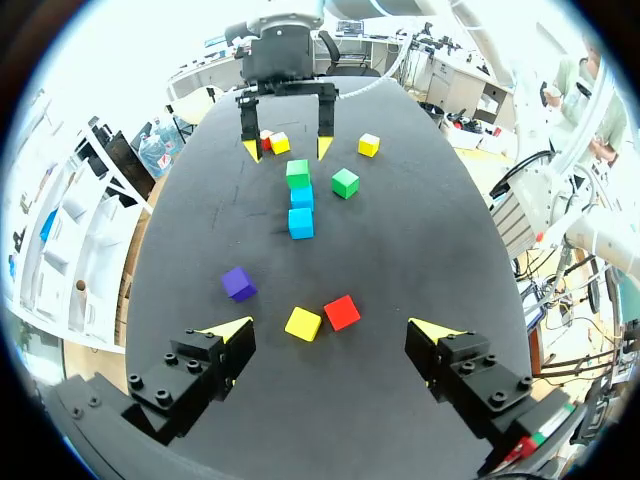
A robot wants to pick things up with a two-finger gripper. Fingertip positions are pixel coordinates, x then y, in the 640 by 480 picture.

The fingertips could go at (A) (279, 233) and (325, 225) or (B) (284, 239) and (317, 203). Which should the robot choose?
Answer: A

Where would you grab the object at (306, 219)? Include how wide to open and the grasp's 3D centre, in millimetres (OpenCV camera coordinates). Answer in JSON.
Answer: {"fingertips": [[284, 229], [320, 225]], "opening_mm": 51, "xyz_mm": [-38, -25, 293]}

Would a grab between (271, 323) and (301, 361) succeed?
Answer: No

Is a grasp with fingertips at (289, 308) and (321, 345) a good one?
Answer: Yes

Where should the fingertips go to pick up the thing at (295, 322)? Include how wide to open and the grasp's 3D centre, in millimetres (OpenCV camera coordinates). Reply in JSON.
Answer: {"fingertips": [[285, 316], [327, 334]], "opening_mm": 53, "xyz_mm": [-27, 95, 232]}

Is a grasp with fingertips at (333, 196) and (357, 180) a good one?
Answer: Yes

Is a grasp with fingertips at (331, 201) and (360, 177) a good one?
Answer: Yes

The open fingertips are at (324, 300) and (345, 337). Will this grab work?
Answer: Yes

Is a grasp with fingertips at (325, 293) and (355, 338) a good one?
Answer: Yes

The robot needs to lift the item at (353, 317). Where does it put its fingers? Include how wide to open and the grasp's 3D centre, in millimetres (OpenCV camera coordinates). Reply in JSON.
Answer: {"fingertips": [[326, 289], [358, 341]], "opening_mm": 74, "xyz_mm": [15, 83, 237]}

